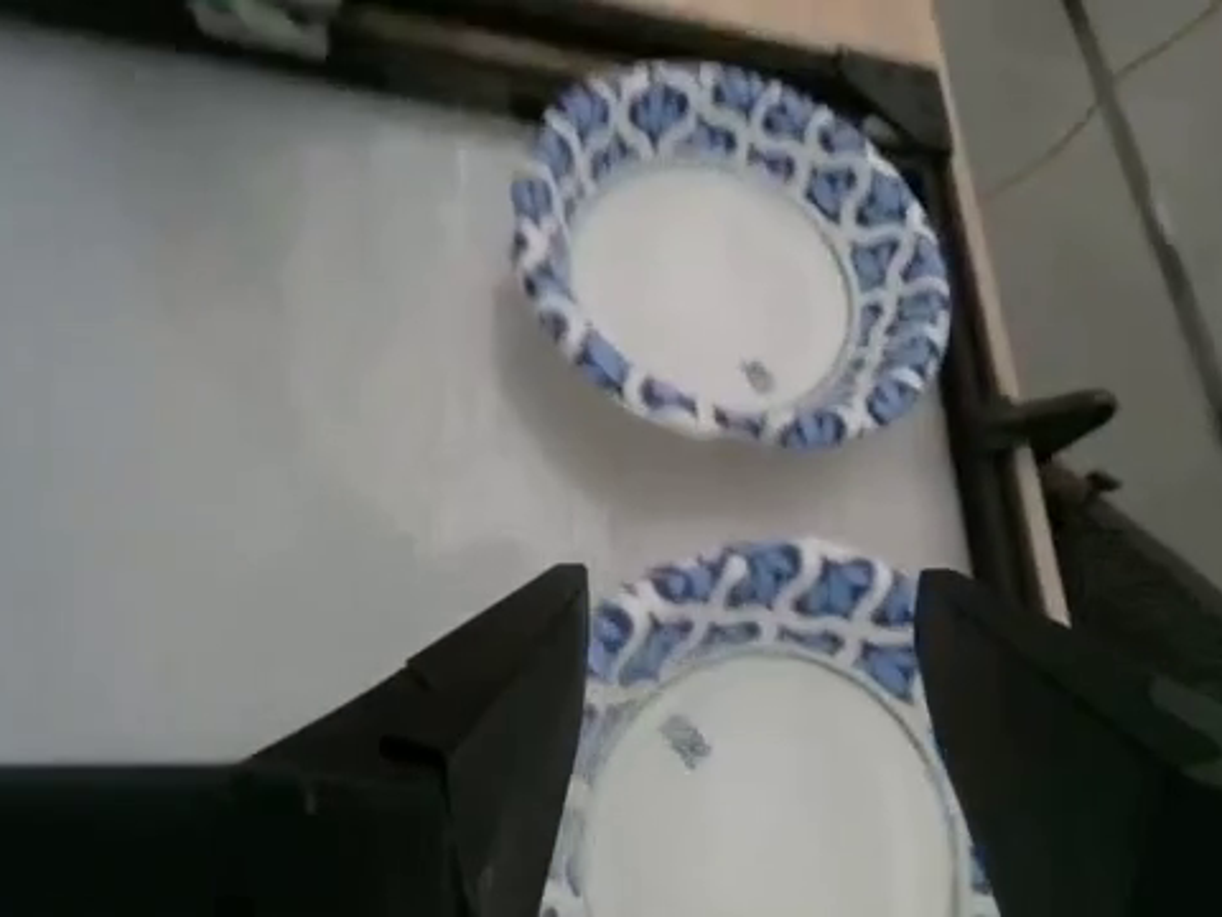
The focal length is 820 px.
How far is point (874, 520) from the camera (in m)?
0.342
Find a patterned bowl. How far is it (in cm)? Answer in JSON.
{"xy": [729, 266], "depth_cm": 37.9}
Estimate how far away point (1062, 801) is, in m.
0.072
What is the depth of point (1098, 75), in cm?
211.3
